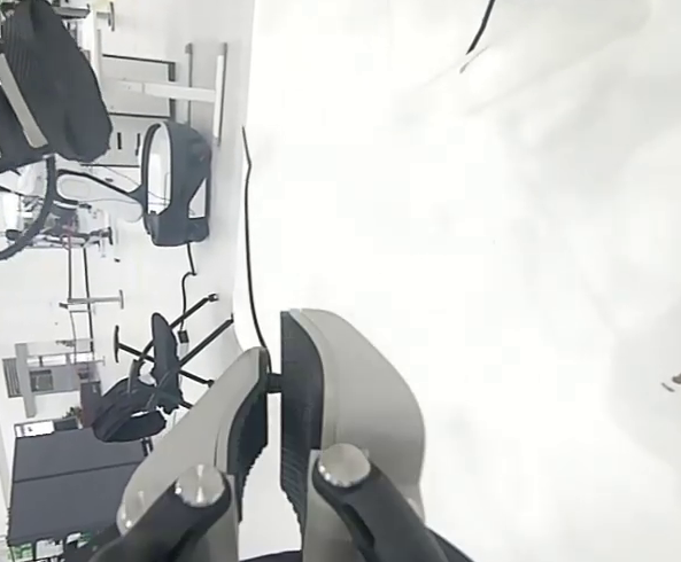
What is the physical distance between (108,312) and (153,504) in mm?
4900

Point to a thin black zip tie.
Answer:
(248, 226)

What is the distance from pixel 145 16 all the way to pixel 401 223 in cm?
470.8

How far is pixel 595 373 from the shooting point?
0.212 metres

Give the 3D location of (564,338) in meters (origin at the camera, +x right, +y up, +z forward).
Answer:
(0.090, -0.026, 0.224)

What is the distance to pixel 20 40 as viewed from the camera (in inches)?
7.98

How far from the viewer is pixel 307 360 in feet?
0.360

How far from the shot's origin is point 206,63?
3.029 metres

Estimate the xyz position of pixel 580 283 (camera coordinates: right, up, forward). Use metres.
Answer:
(0.093, -0.004, 0.220)

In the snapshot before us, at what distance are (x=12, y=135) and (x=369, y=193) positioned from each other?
0.701 feet

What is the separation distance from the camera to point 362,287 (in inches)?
14.38

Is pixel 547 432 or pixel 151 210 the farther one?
pixel 151 210

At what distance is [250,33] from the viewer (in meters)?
2.454

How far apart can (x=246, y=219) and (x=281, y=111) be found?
130mm

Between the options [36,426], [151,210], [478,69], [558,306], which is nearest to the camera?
[558,306]

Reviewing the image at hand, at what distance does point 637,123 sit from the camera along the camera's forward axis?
0.671ft

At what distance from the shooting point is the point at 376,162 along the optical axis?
13.84 inches

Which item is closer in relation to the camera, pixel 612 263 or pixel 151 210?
pixel 612 263
